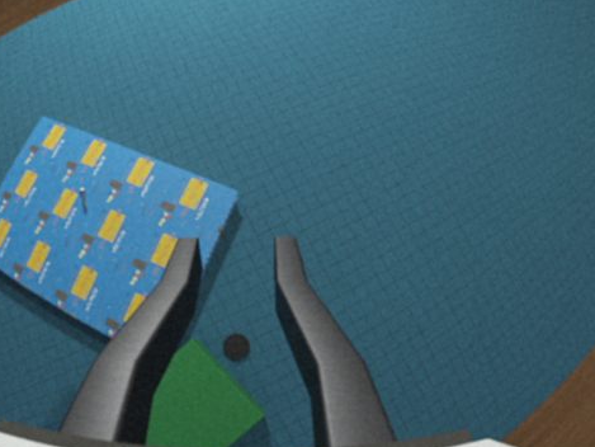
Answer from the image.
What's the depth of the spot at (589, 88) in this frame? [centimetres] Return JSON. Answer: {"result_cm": 45.3}
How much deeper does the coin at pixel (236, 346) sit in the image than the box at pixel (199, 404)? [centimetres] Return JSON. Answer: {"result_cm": 4.3}
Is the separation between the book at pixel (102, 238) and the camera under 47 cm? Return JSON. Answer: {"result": true}
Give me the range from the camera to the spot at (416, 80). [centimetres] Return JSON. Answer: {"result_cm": 39.6}
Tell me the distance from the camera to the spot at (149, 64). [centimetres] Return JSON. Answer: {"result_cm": 36.4}
